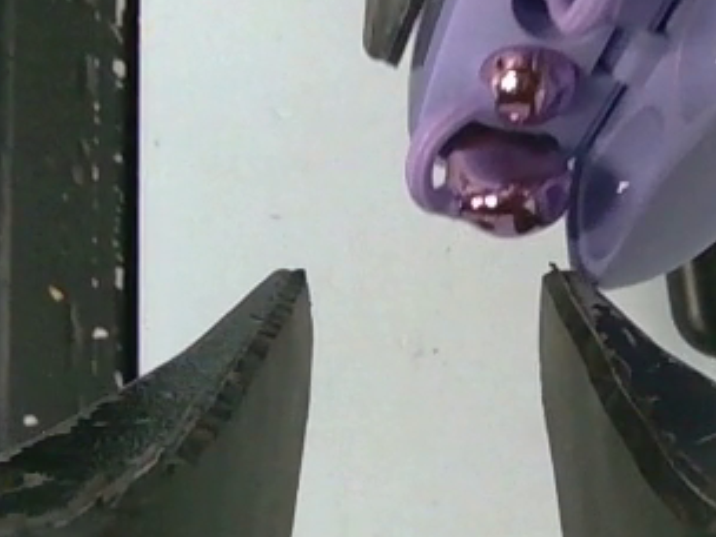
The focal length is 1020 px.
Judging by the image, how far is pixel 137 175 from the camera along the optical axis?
14.74 inches

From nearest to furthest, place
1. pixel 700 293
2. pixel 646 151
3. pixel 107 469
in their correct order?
pixel 107 469 < pixel 646 151 < pixel 700 293

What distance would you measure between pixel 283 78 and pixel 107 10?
0.069m

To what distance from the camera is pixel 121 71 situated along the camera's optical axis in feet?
1.218

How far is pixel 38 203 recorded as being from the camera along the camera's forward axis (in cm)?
37.2

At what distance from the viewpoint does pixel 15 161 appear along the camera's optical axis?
14.61 inches

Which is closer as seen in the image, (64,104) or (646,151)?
(646,151)

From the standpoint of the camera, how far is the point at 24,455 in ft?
0.267

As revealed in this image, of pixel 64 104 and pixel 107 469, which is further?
pixel 64 104

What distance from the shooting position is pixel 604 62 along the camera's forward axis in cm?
12.9

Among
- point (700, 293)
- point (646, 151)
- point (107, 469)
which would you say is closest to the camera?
point (107, 469)

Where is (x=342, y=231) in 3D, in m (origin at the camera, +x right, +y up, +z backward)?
(-0.005, 0.014, -0.374)

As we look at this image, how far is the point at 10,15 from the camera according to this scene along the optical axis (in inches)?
14.57

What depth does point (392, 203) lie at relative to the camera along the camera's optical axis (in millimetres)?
374

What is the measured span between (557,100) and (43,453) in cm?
7.8

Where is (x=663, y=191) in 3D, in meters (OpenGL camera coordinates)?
(0.037, 0.009, -0.122)

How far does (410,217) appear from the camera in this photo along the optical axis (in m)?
0.374

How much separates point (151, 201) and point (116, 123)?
0.031 meters

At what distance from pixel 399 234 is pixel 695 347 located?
0.115 meters

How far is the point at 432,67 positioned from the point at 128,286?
0.260 m

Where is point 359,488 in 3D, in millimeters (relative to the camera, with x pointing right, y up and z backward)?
(1, -79, -377)

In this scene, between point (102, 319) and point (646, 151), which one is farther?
point (102, 319)

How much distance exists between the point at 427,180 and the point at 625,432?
0.061 m
